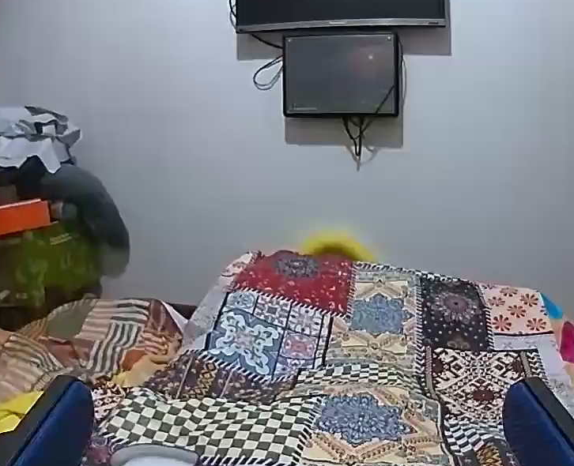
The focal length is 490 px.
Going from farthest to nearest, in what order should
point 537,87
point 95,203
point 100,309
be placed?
point 95,203 > point 537,87 > point 100,309

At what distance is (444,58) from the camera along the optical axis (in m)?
1.523

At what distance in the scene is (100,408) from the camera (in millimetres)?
606

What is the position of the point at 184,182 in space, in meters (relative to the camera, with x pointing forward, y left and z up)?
(1.864, 0.397, 0.195)

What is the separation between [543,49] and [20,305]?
209.0 cm

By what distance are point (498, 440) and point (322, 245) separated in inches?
51.71

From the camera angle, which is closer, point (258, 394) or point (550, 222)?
point (258, 394)

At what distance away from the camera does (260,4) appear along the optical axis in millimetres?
1581

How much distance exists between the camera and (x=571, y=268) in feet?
5.106

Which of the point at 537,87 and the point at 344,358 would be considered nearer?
the point at 344,358

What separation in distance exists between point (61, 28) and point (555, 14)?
6.523ft

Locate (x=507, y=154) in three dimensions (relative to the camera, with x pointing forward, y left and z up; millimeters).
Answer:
(1536, -753, 272)

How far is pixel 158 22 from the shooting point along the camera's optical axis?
1754 millimetres

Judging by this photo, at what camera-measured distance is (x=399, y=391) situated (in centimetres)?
65.9

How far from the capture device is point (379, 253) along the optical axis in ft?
5.700

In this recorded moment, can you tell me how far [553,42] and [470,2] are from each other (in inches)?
12.66

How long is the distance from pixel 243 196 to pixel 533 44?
1.189 metres

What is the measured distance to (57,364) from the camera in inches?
40.94

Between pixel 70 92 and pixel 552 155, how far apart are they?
1924 mm

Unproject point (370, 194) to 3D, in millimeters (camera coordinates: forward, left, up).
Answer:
(1697, -292, 135)

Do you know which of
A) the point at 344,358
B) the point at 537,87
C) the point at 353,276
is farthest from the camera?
the point at 537,87

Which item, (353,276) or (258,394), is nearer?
(258,394)

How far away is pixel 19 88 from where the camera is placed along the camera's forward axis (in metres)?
1.976
